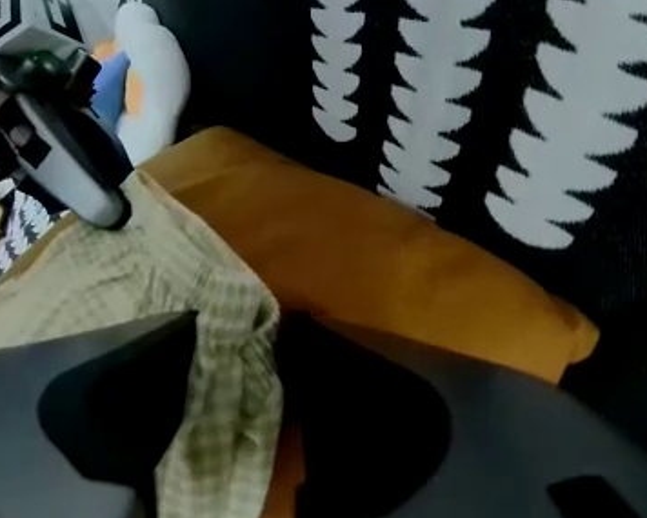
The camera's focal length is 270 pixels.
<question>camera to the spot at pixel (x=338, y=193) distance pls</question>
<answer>Approx. 174 millimeters</answer>
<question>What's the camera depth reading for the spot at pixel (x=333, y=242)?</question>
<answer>Approx. 148 millimeters</answer>
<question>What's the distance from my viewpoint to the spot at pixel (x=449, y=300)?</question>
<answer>Approx. 131 millimeters</answer>
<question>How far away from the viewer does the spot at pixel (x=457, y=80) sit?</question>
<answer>Approx. 107 millimeters</answer>
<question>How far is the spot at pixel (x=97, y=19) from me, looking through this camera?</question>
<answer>Approx. 700 millimeters</answer>
